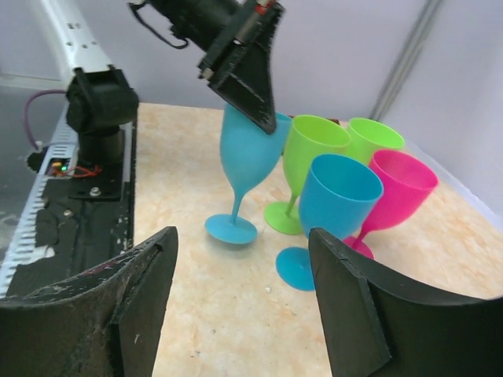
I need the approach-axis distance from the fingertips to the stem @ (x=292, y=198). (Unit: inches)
Roughly 8.5 inches.
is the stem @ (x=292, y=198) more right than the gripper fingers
Yes.
